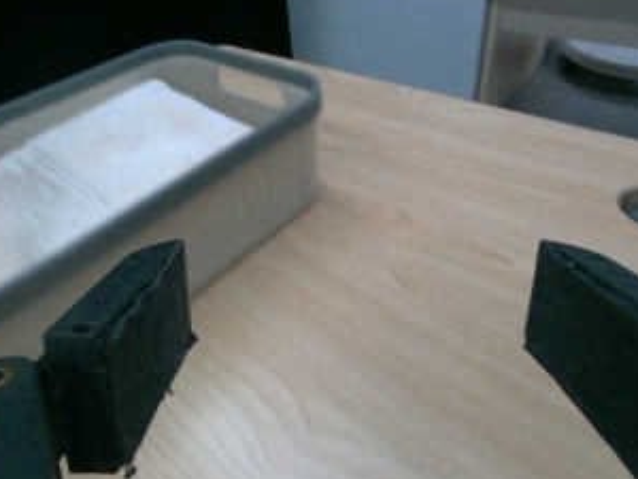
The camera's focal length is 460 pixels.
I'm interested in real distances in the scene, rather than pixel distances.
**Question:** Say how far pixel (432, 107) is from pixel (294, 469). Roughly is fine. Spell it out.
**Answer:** Thirty-six centimetres.

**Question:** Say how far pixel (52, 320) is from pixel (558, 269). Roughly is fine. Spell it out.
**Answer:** Twenty-one centimetres.

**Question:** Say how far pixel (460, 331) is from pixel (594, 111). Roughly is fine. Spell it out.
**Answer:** One hundred fifty-four centimetres.

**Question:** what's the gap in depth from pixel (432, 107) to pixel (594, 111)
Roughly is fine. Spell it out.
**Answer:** One hundred four centimetres.

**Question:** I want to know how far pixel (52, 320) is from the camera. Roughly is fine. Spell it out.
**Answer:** Twenty-one centimetres.

